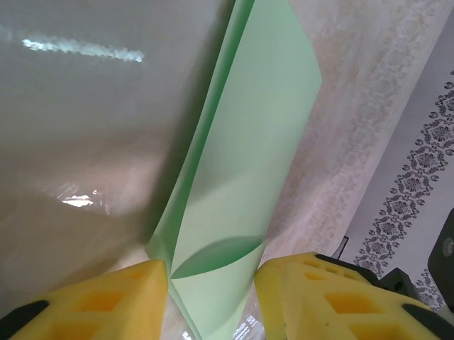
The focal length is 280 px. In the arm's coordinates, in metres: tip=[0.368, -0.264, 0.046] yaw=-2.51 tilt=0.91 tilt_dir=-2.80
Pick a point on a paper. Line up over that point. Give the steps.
Paper: pixel (208, 236)
Where the gripper would land: (193, 250)
Offset right in the image ≈ 0.009 m
Offset up in the image ≈ 0.000 m
Image right, in the arm's axes = (cos(yaw), sin(yaw)) = (cos(-2.51), sin(-2.51)) = (-0.807, -0.590)
Image up, in the arm's axes = (-sin(yaw), cos(yaw)) = (0.590, -0.807)
Move = offset right × image right + offset up × image up = 0.009 × (-0.807, -0.590) + 0.000 × (0.590, -0.807) = (-0.007, -0.005) m
Target = tip + move = (0.368, -0.264) + (-0.007, -0.005) = (0.361, -0.269) m
Distance to move = √((-0.007)² + (-0.005)²) = 0.009 m
Lined up to begin with (within 0.02 m)? 0.009 < 0.02, so yes
